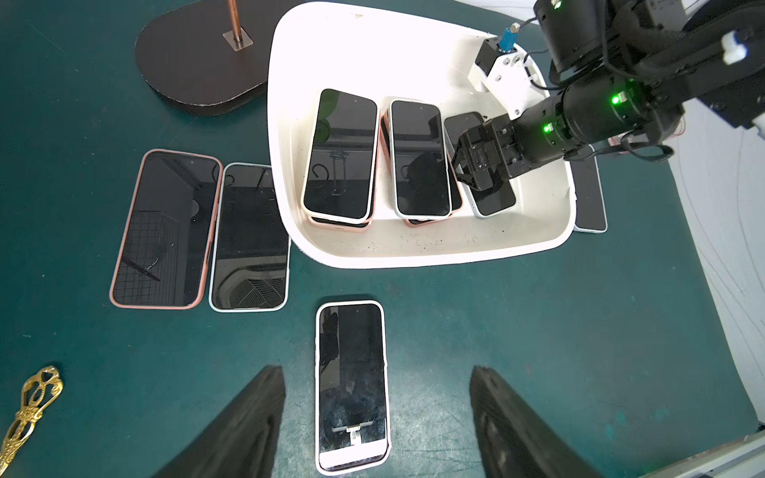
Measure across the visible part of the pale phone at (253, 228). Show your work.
Physical span ≈ 15.2 cm
Edge pixels: (247, 311), (258, 164)
Span in pixels = √((258 − 247)² + (311 − 164)²) = 147 px
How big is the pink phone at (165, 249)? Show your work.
Physical span ≈ 15.3 cm
Edge pixels: (153, 308), (185, 153)
Span in pixels = √((185 − 153)² + (308 − 153)²) = 158 px
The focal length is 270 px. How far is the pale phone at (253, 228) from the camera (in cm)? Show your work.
Distance = focal length × physical span / span in pixels = 270 × 15.2 / 147 = 27.9 cm
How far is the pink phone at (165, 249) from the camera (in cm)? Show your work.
Distance = focal length × physical span / span in pixels = 270 × 15.3 / 158 = 26.1 cm
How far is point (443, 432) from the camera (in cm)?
30.4
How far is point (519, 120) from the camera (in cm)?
27.8
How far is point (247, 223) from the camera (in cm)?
29.2
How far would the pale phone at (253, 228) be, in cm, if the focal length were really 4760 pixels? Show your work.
Distance = focal length × physical span / span in pixels = 4760 × 15.2 / 147 = 492.2 cm
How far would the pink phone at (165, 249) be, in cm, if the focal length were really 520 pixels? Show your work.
Distance = focal length × physical span / span in pixels = 520 × 15.3 / 158 = 50.4 cm
